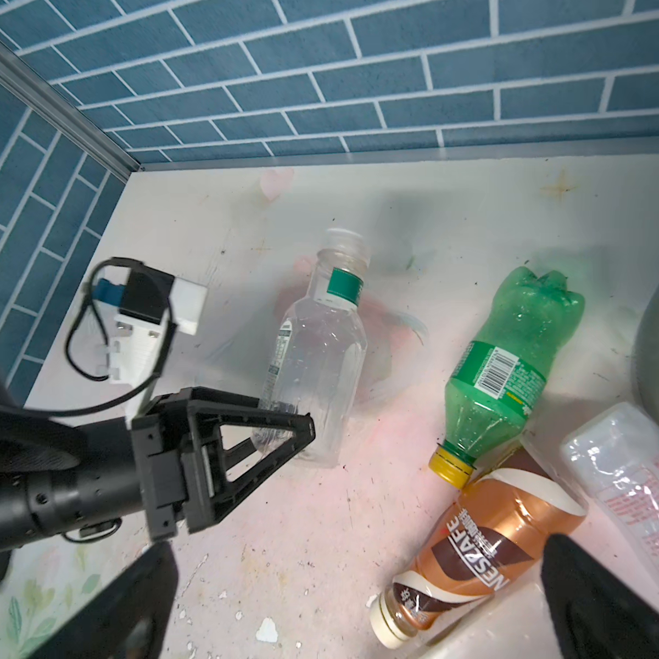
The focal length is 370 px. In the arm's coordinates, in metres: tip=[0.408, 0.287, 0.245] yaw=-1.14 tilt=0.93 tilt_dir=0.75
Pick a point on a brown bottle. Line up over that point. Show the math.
Brown bottle: pixel (486, 541)
Where the gripper would land: (454, 528)
Error right in the picture ≈ 0.019 m
Error up in the picture ≈ -0.007 m
Picture right, in the arm's axes = (cos(yaw), sin(yaw)) = (cos(-1.14), sin(-1.14)) = (0.418, -0.909)
Picture up, in the arm's axes = (-sin(yaw), cos(yaw)) = (0.909, 0.418)
Move = error right × picture right + error up × picture up = 0.019 × (0.418, -0.909) + (-0.007) × (0.909, 0.418) = (0.002, -0.020) m
Target = tip + move = (0.408, 0.287) + (0.002, -0.020) = (0.410, 0.267) m
Distance to move = √(0.002² + (-0.020)²) = 0.02010 m
Lined up already (within 0.02 m)? 0.02010 ≥ 0.02, so no
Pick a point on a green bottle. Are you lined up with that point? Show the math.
Green bottle: pixel (494, 387)
Where the gripper would land: (454, 528)
Error right in the picture ≈ 0.037 m
Error up in the picture ≈ 0.083 m
Picture right, in the arm's axes = (cos(yaw), sin(yaw)) = (cos(-1.14), sin(-1.14)) = (0.418, -0.909)
Picture up, in the arm's axes = (-sin(yaw), cos(yaw)) = (0.909, 0.418)
Move = error right × picture right + error up × picture up = 0.037 × (0.418, -0.909) + 0.083 × (0.909, 0.418) = (0.091, 0.001) m
Target = tip + move = (0.408, 0.287) + (0.091, 0.001) = (0.499, 0.288) m
Distance to move = √(0.091² + 0.001²) = 0.091 m
Lined up (within 0.02 m)? 0.091 ≥ 0.02, so no
